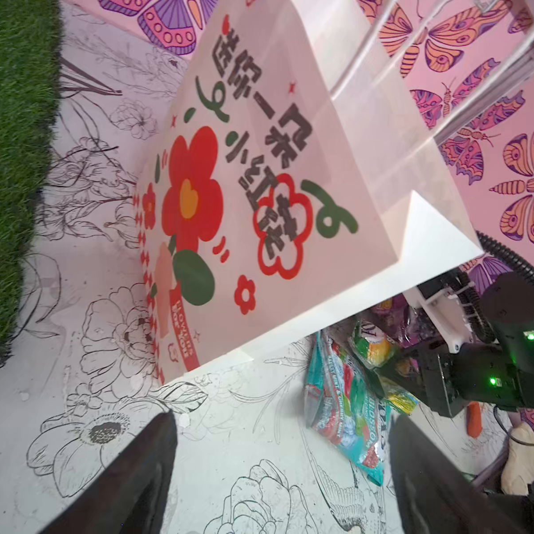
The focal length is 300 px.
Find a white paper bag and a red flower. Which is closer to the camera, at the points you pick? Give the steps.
White paper bag: at (296, 217), depth ≈ 14.7 cm
Red flower: at (192, 208), depth ≈ 22.7 cm
Compare the depths: 14.7 < 22.7
Closer to the camera: white paper bag
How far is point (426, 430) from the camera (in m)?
0.478
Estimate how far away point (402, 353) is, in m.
0.402
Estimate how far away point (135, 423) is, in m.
0.263
